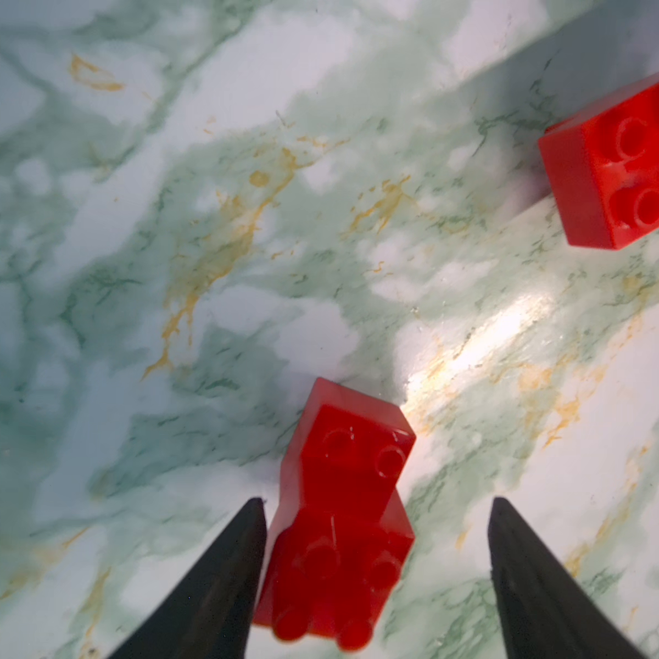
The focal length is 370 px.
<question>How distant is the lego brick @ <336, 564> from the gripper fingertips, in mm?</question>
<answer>around 16 mm</answer>
